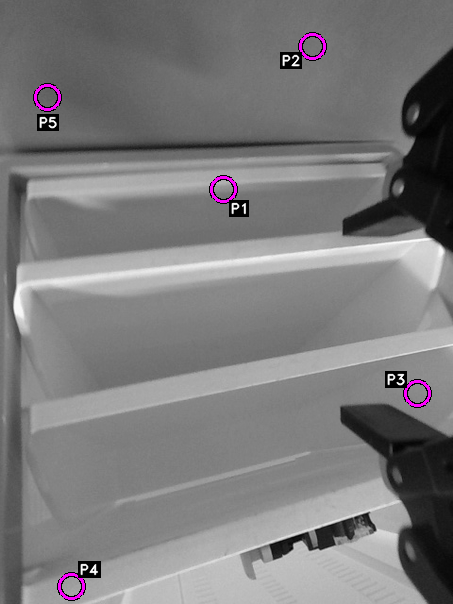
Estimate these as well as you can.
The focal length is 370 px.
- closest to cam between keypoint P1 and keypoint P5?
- Keypoint P5.
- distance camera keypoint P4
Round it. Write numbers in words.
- Thirteen centimetres.
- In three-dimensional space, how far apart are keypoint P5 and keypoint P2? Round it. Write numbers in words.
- Fourteen centimetres.
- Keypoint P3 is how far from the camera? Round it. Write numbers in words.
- Twenty-six centimetres.
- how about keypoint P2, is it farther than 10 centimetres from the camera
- Yes.
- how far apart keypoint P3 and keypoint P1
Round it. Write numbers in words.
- Twenty centimetres.
